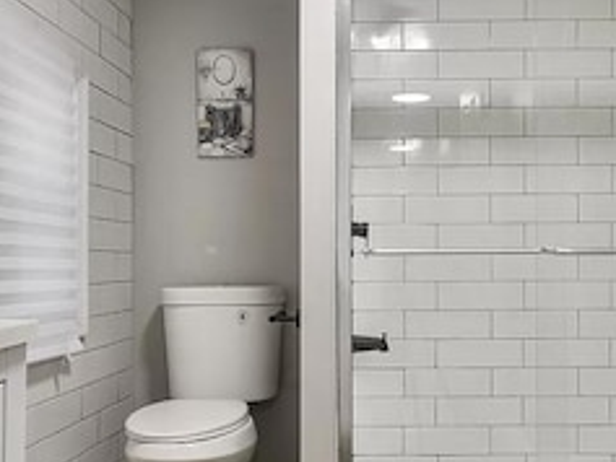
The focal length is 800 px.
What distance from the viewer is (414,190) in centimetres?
249

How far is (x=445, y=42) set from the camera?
2.48 metres

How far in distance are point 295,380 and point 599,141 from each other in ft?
4.96

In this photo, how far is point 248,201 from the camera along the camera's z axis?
10.7ft

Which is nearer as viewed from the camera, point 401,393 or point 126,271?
point 401,393

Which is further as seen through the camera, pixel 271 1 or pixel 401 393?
pixel 271 1

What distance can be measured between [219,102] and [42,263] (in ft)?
3.44

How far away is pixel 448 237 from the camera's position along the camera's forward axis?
2502 millimetres

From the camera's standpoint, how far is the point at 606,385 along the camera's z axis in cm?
248

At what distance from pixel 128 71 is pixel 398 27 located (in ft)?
4.27

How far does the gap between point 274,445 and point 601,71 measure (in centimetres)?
189

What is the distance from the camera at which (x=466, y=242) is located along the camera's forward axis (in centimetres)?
251

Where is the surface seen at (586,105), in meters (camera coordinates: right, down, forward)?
(0.90, -0.41, 2.49)

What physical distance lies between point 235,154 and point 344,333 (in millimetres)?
1204

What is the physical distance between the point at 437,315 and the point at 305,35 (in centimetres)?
97

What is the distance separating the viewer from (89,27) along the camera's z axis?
2.91 m

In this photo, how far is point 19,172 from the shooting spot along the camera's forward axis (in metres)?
2.42

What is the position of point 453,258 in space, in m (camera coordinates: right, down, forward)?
(0.47, 0.09, 2.50)

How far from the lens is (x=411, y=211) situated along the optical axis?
2477 mm

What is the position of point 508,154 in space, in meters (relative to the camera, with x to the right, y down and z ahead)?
(0.65, -0.25, 2.53)
